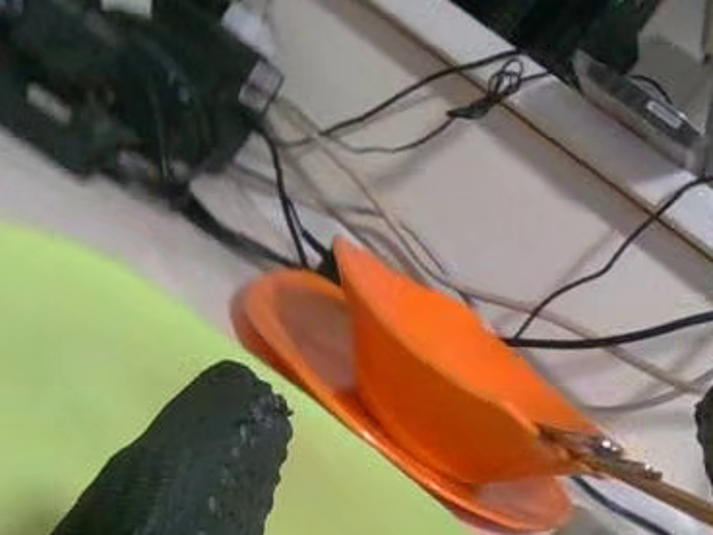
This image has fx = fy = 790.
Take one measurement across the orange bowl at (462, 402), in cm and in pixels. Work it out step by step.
True size ≈ 13.2 cm
Endpoints: (345, 293), (541, 475)
Size in pixels = √((541 − 345)² + (475 − 293)²) = 267 px
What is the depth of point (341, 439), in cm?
32.9
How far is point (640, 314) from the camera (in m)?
0.620
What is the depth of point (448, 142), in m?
0.675
